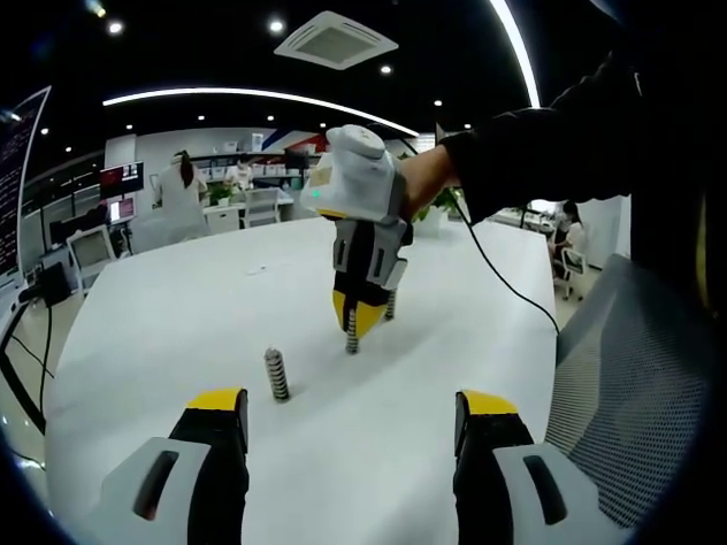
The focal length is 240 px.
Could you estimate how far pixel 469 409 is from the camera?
8.4cm

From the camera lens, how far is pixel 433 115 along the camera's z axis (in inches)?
181.19

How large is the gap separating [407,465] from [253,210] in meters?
3.163

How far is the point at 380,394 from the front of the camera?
21.3 cm

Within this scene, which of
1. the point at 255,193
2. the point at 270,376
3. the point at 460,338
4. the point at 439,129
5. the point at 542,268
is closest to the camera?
the point at 270,376

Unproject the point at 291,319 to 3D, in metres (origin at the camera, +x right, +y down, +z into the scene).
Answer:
(-0.104, 0.067, 0.337)

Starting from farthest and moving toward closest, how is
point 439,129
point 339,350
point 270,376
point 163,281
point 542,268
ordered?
point 439,129 → point 542,268 → point 163,281 → point 339,350 → point 270,376

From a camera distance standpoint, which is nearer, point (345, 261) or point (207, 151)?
point (345, 261)

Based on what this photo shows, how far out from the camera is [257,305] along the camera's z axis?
1.212 feet

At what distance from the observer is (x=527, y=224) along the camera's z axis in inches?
101.58

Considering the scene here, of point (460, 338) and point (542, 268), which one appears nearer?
point (460, 338)

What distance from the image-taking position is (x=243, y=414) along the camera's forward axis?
0.266ft

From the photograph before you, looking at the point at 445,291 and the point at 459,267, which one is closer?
the point at 445,291

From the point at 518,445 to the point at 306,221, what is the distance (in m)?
1.290

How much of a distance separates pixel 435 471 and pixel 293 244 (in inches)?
28.95

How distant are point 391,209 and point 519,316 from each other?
323 mm

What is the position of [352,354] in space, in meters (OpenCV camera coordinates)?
(-0.012, 0.095, 0.271)

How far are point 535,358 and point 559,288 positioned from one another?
11.231 ft

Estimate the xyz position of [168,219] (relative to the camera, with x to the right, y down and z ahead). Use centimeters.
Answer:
(-103.9, -29.9, 97.1)

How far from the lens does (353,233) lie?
24.7 centimetres

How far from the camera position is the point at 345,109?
4.177m

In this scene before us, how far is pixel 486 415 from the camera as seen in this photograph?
0.257 feet

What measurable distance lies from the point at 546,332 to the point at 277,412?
0.396 metres
